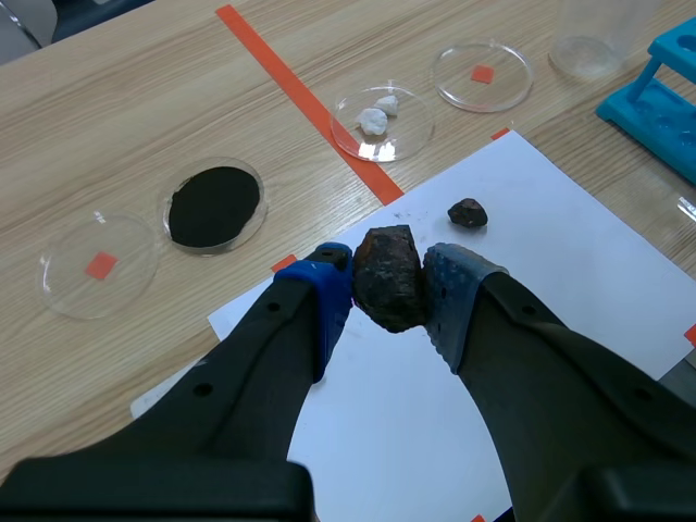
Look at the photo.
The mineral at <389, 271> closer than 20 cm to the lens?
=> yes
Where along the depth axis is the point at <386, 367>, counting from the camera? Round it. Reply in plain English.
=> It's about 29 cm away.
Which has the larger depth value, the point at <221, 183> or the point at <187, 438>? Reply in plain English.
=> The point at <221, 183> sits farther back.
What is the distance between the camera and the point at <662, 120>? Round it. Reply in plain English.
=> I'd say 36 cm.
Depth to the point at <270, 397>, please. Round it. Reply in plain English.
=> Looks like 9 cm.
